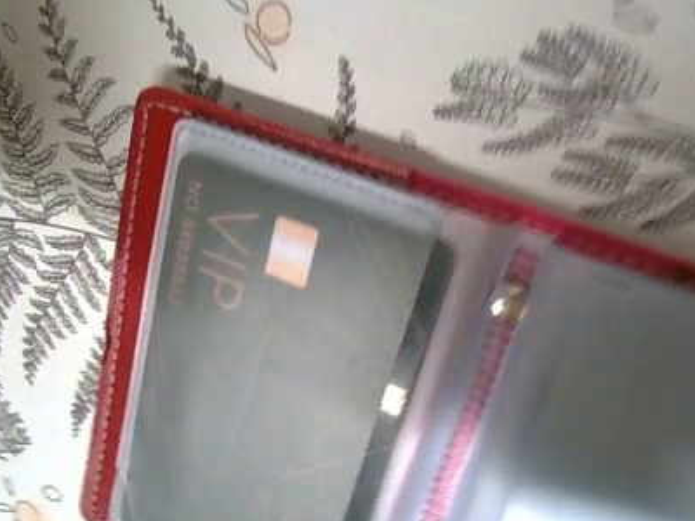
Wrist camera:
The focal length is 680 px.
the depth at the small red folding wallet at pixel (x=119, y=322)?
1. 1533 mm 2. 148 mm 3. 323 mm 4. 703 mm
2. 148 mm

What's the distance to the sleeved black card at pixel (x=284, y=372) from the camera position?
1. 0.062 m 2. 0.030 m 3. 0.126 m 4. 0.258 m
3. 0.126 m

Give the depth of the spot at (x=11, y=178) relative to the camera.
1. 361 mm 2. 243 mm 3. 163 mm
3. 163 mm

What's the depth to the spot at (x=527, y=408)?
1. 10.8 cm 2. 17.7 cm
1. 10.8 cm

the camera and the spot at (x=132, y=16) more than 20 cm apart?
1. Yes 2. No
2. No

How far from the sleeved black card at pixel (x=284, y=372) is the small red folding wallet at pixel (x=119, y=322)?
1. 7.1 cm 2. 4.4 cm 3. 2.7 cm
2. 4.4 cm

